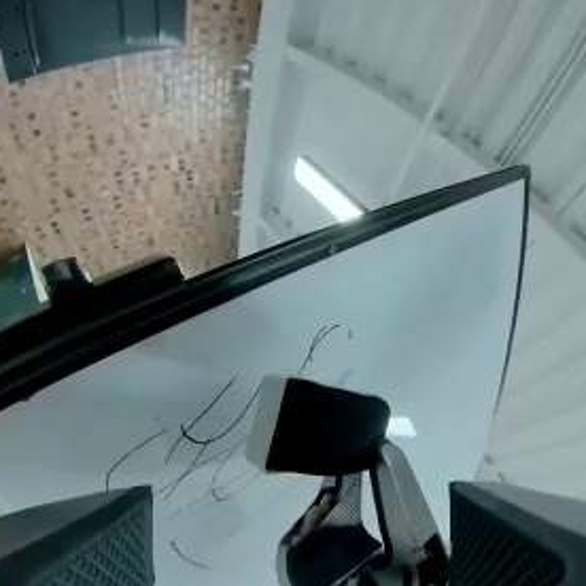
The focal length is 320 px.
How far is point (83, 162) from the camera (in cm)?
170.8
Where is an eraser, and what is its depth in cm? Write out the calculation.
Pixel: (325, 421)
Edges: (310, 473), (328, 386)
Size in pixels = sqrt((328 - 310)**2 + (473 - 386)**2) = 89 px
Real size ~ 5.1 cm
Distance from the camera = focal length * real size / size in pixels = 320 * 5.1 / 89 = 18.3 cm
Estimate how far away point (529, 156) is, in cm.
132.6
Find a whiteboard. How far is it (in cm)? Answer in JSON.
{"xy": [270, 345], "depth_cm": 23.3}
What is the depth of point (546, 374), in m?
1.753
